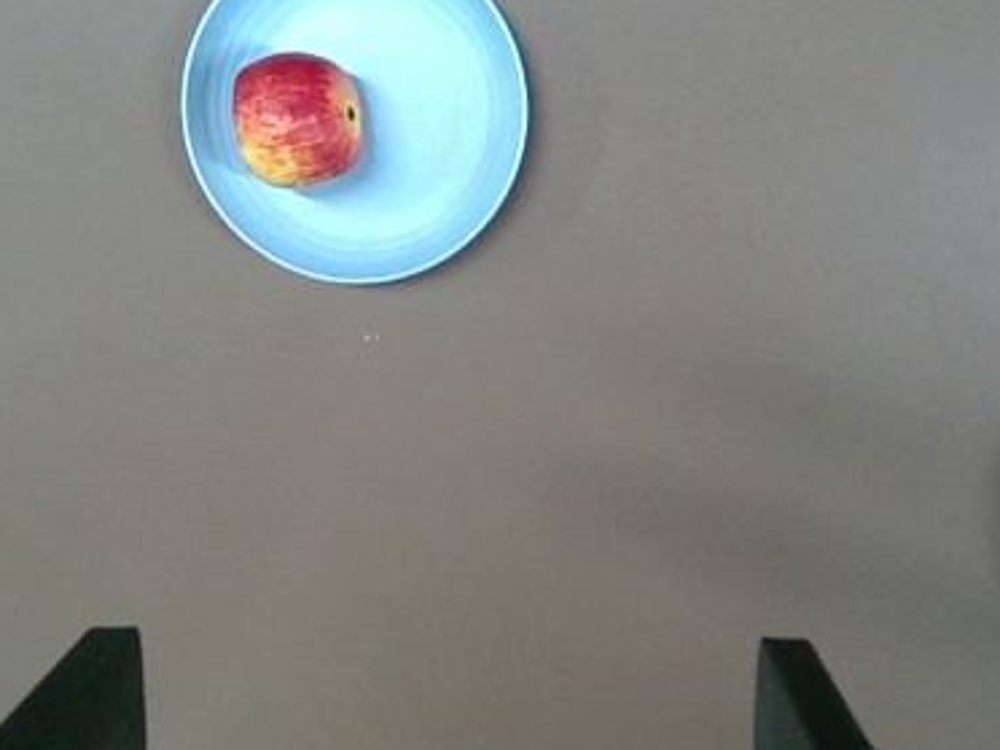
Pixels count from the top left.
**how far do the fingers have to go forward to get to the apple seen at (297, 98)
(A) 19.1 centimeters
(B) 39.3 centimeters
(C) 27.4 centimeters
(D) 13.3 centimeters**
(B)

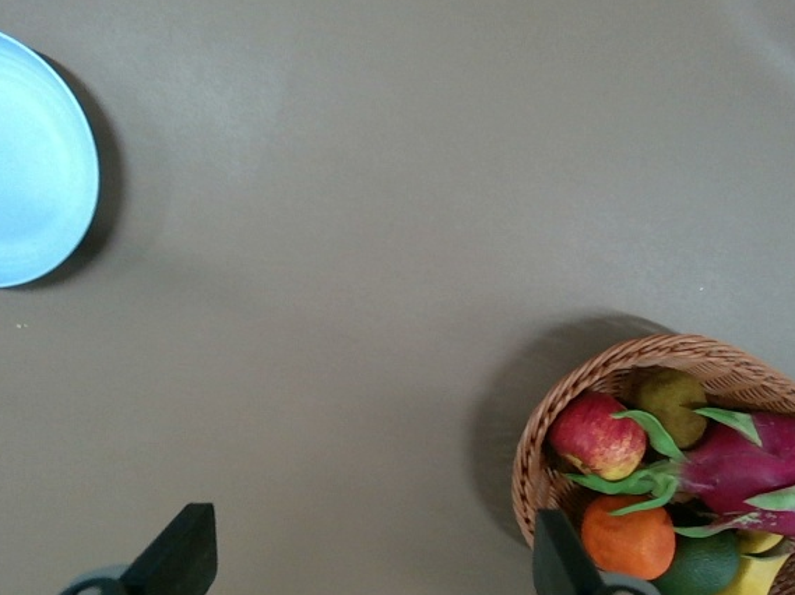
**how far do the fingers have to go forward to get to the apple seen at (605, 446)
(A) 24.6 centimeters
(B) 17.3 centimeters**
(A)

